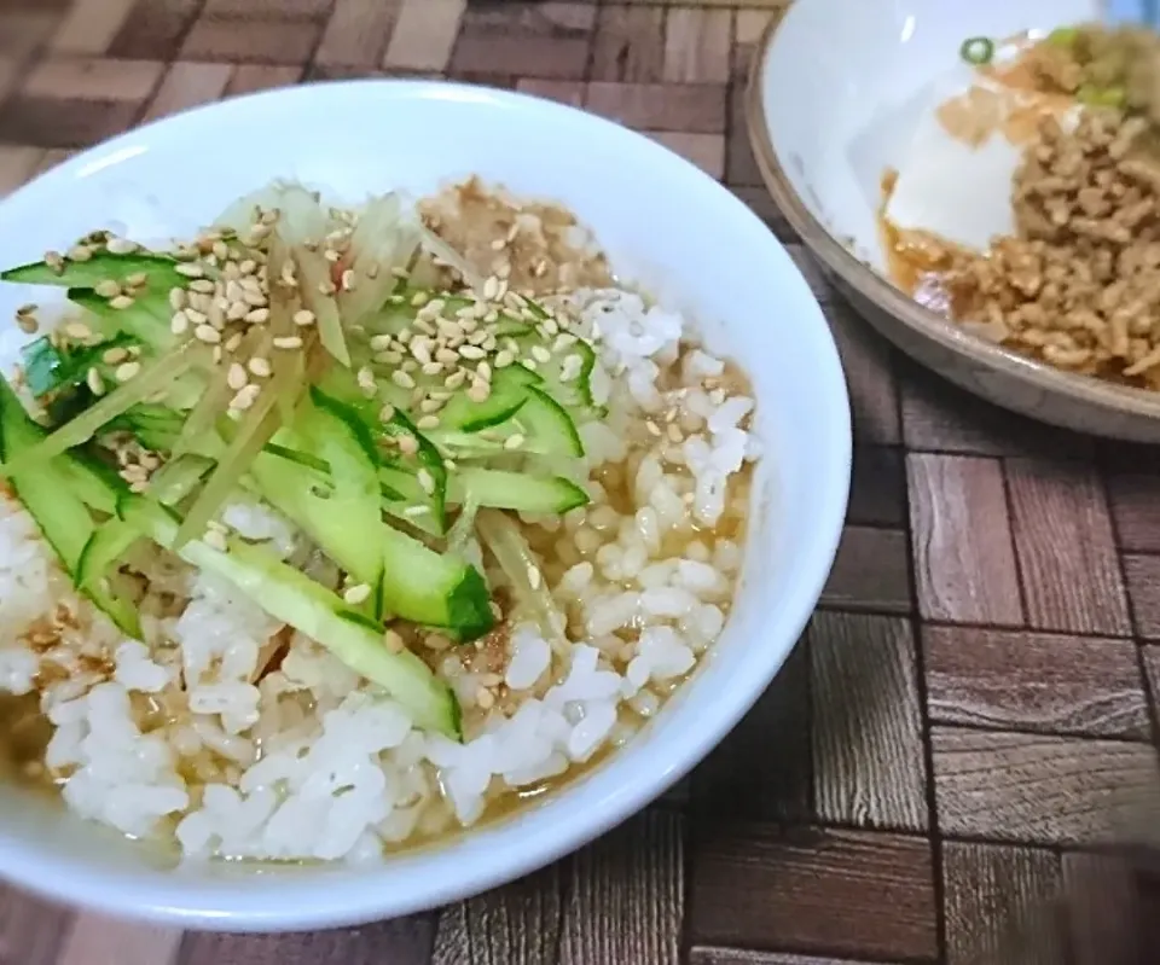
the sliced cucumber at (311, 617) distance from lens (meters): 0.25
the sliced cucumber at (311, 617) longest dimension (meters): 0.05
